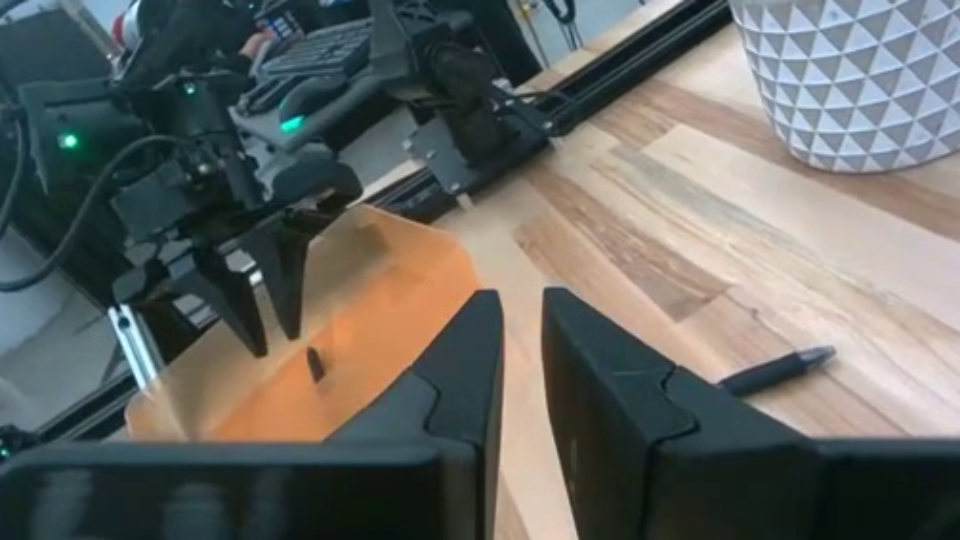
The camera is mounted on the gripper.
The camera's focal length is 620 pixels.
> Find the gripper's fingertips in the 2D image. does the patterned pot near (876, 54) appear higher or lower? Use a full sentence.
The patterned pot near (876, 54) is higher in the 2D image.
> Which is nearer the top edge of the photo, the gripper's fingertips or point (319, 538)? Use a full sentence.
The gripper's fingertips are nearer the top of the photo than point (319, 538).
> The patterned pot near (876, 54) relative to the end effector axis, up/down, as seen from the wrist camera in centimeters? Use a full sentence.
Seen from the wrist camera, the patterned pot sits off the gripper axis vertically, at 1.4 centimetres up.
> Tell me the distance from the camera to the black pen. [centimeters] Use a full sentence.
Measured from the camera, the black pen is 29.9 centimetres away.
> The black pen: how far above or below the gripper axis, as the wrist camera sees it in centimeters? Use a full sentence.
According to the wrist camera, the black pen sits relative to the claw's center line at 12.3 centimetres down.
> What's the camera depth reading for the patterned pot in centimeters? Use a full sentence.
The photo places the patterned pot at a depth of 33.0 centimetres.
